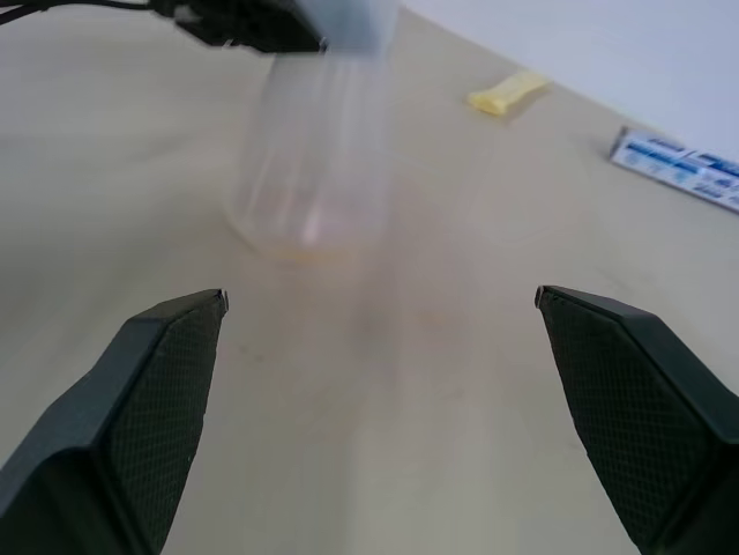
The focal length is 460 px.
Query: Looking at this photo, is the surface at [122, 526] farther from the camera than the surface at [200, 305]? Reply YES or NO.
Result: NO
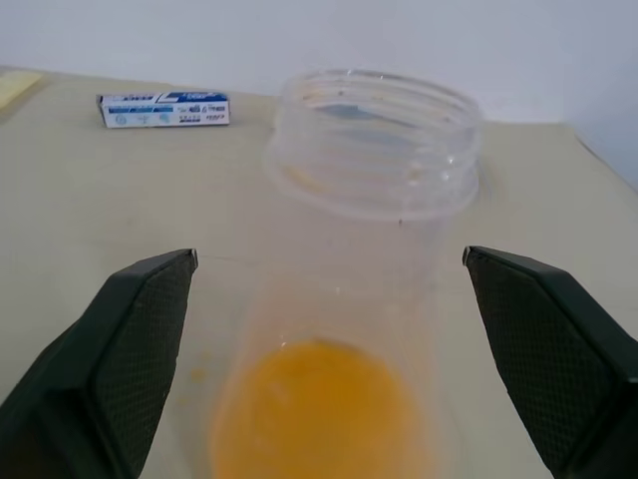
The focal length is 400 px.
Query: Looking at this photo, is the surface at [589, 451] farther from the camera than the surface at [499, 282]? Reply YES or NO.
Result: NO
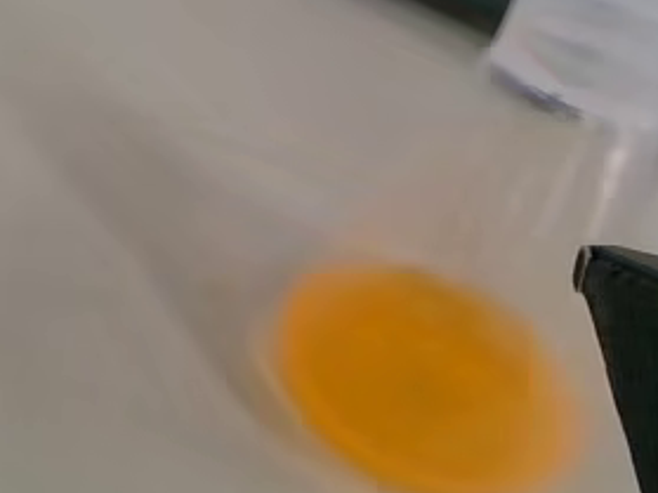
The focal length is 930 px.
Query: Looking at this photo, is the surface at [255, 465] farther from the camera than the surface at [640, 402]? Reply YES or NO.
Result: YES
